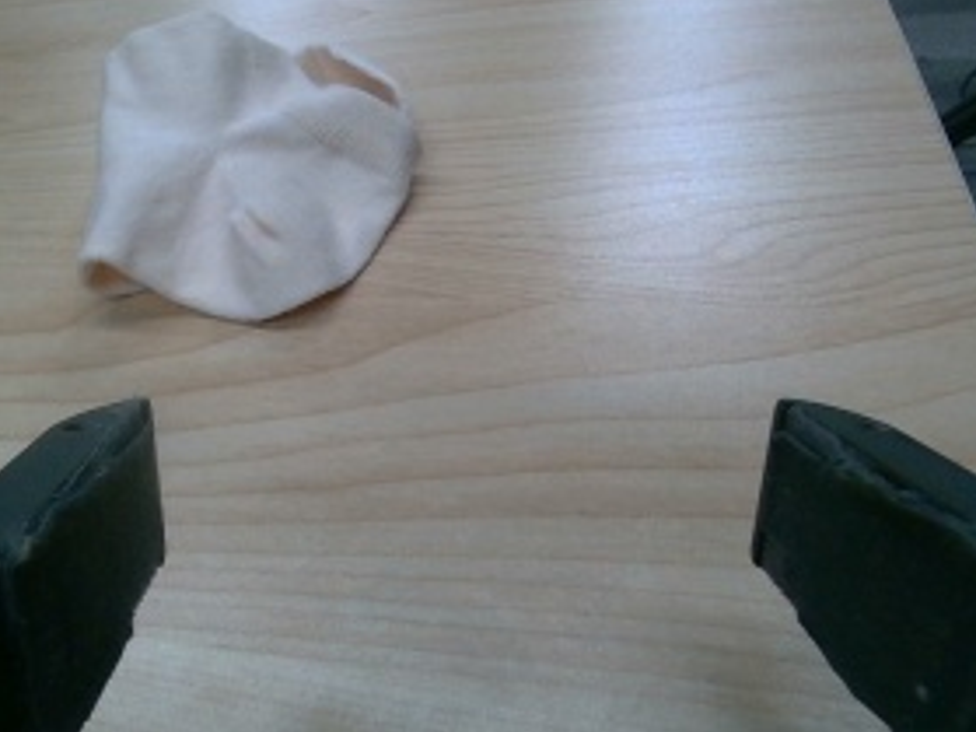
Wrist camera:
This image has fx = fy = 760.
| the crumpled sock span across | 0.082 m. |
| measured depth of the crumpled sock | 0.196 m. |
